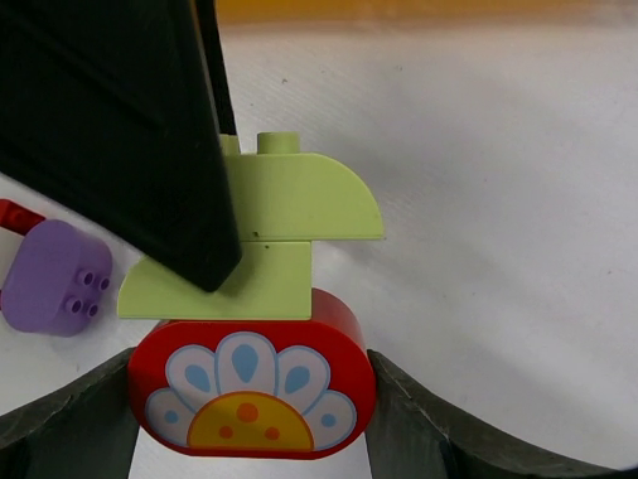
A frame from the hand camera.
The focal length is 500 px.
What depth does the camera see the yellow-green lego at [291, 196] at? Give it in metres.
0.110 metres
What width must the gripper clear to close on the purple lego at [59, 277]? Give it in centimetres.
4.9 centimetres
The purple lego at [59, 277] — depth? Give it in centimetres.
26.0 centimetres
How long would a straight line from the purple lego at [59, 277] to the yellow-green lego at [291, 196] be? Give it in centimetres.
19.0 centimetres
